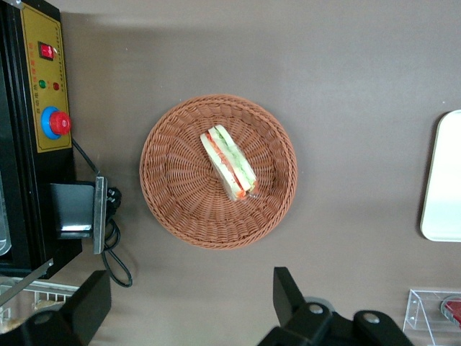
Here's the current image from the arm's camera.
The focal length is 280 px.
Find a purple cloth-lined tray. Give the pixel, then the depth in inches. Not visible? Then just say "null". null
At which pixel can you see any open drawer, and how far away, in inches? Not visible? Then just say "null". null
Give a pixel on the sandwich, and its distance along the optical axis in inches. Not visible? Then just say "null". column 229, row 162, 19.7 in
